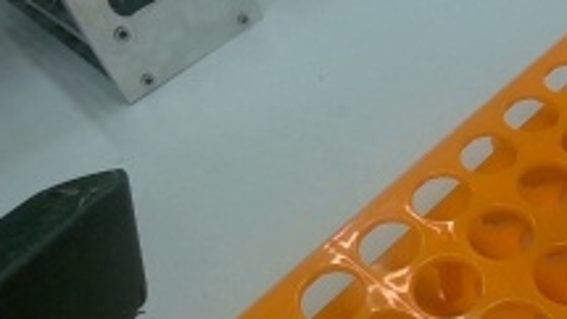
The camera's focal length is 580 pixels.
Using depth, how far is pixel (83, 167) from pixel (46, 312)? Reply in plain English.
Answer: Straight-line distance, pixel (83, 167) to pixel (46, 312): 262 mm.
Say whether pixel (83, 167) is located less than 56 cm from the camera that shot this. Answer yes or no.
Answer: yes
